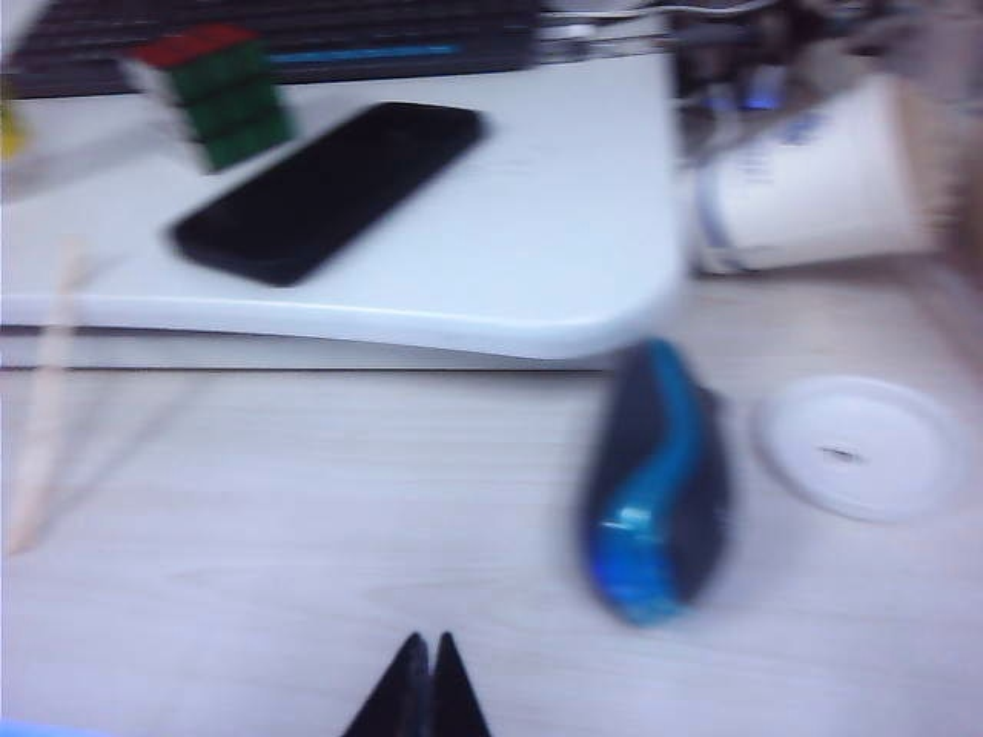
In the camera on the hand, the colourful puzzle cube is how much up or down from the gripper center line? Just 1.9 centimetres up.
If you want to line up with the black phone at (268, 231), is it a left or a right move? left
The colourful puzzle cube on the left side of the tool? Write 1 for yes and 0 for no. 1
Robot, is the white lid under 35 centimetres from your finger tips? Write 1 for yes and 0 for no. 1
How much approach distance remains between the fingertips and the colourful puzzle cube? 32.2 centimetres in the pointing direction.
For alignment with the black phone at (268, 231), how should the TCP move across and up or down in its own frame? It's 9.7 centimetres left and 2.8 centimetres down in the gripper's frame.
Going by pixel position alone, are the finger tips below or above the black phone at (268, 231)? The finger tips appear below the black phone at (268, 231) in the photo.
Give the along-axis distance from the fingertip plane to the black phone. About 22.8 centimetres.
